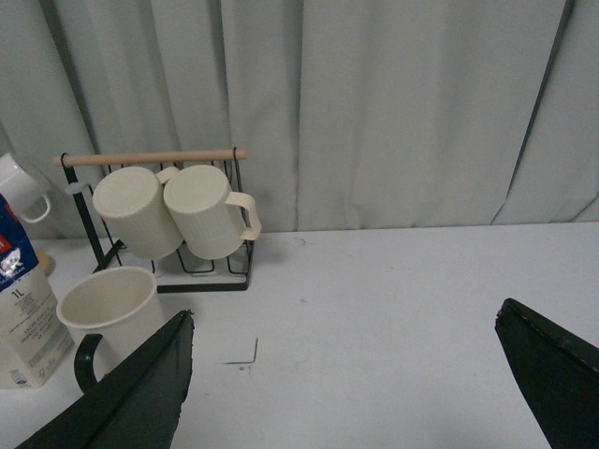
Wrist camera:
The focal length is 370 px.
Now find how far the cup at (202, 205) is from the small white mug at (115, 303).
About 5.9 inches.
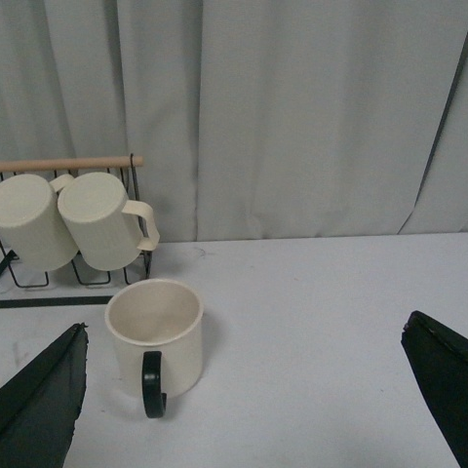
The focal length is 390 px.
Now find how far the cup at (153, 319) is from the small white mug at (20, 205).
About 7.5 inches.
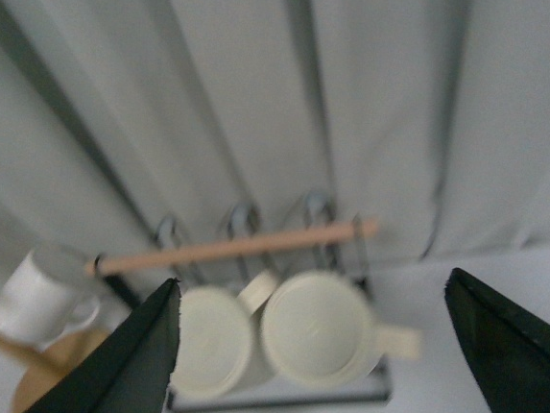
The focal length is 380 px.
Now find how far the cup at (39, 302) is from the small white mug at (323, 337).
About 9.9 inches.
